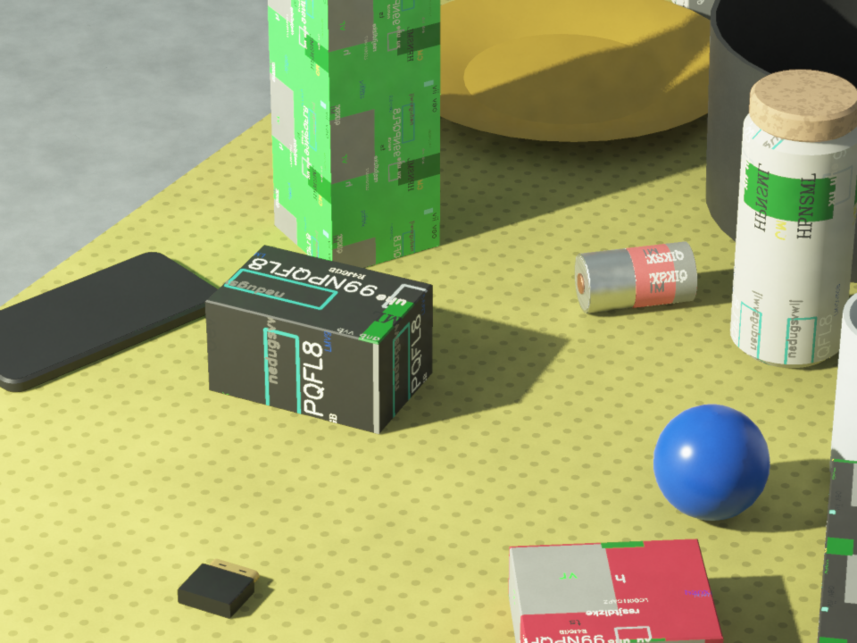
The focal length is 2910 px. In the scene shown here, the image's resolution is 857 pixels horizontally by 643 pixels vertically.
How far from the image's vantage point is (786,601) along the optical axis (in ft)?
4.494

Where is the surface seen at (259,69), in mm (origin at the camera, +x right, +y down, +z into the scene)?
(-206, -307, 3543)

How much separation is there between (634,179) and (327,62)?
249mm

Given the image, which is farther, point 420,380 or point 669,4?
point 669,4

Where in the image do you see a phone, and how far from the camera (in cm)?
[96,318], 157.4 cm

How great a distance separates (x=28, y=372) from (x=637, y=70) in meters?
0.501

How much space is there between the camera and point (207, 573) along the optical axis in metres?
1.373

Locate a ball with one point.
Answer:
(711,462)

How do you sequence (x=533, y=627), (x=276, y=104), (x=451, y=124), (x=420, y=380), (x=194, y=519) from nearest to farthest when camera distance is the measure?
(x=533, y=627) < (x=194, y=519) < (x=420, y=380) < (x=276, y=104) < (x=451, y=124)

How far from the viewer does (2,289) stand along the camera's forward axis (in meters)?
3.091

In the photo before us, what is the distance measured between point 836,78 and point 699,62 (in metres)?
0.336

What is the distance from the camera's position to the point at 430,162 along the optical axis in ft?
5.335

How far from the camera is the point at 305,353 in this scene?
1.485 m

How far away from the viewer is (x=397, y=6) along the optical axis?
5.134 ft

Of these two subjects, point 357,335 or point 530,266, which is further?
point 530,266

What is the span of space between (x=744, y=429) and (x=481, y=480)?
140mm

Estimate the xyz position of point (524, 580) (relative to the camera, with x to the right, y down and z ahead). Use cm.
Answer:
(4.4, 11.9, 133.5)

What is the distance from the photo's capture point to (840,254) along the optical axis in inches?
59.58

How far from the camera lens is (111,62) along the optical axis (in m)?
3.560
